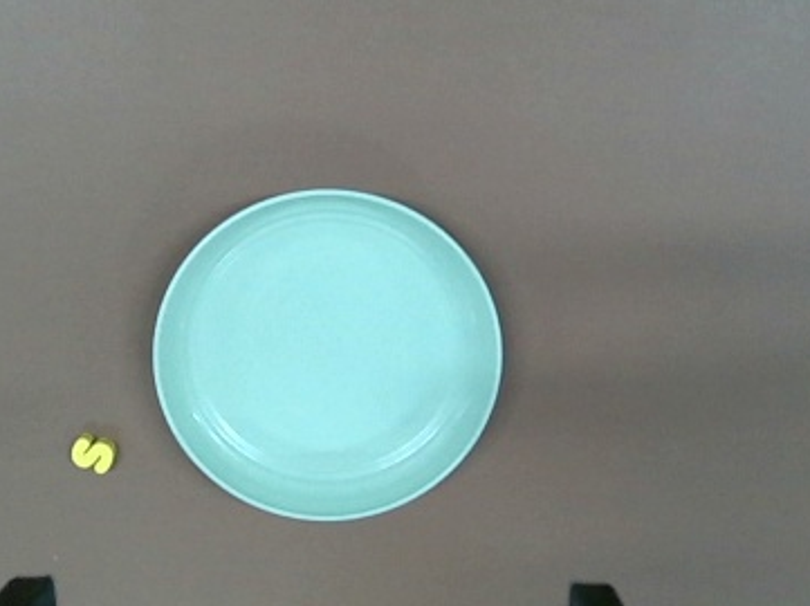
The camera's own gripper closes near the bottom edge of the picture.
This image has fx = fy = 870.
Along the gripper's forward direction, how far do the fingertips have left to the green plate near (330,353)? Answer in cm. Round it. 35 cm
